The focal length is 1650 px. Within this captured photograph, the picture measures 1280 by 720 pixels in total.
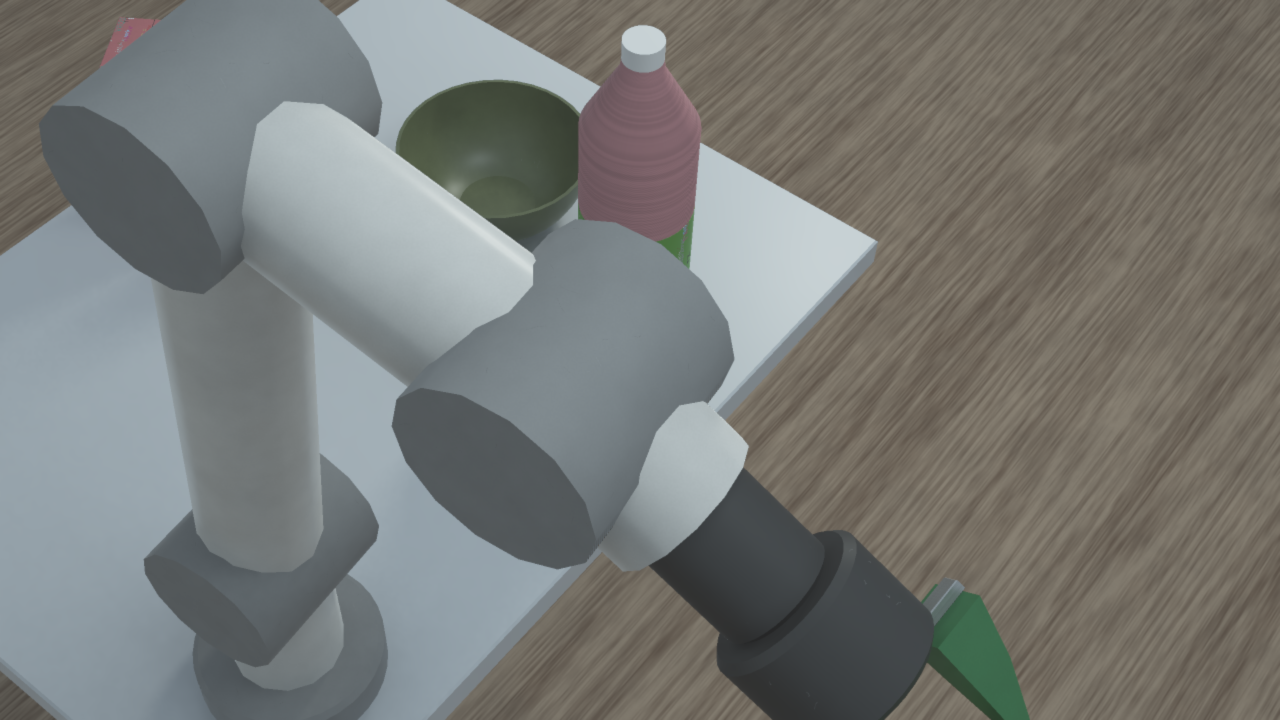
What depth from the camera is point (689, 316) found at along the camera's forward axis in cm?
67.2

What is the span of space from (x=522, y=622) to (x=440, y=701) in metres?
0.087

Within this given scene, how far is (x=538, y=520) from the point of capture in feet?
2.166

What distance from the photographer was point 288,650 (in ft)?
3.521

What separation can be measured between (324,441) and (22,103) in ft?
4.525

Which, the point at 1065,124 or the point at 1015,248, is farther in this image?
the point at 1065,124

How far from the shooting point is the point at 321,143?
2.248ft

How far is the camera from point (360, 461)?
1272 millimetres

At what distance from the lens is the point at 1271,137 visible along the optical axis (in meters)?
2.456

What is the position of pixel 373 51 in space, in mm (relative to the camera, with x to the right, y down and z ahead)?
(-253, -292, 1565)

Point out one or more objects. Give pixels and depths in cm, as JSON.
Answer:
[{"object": "bowl", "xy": [498, 151], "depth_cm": 146.7}]

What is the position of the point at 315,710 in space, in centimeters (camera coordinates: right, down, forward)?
(-21.7, 23.4, 110.4)

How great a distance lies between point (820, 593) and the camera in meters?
0.687

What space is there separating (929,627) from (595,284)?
20.8 centimetres

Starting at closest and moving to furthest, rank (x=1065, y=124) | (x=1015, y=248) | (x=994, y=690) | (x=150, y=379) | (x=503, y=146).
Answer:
(x=994, y=690) < (x=150, y=379) < (x=503, y=146) < (x=1015, y=248) < (x=1065, y=124)

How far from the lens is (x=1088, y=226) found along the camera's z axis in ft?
7.646

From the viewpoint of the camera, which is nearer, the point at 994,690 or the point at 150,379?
the point at 994,690

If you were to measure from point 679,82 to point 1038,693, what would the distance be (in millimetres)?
1080
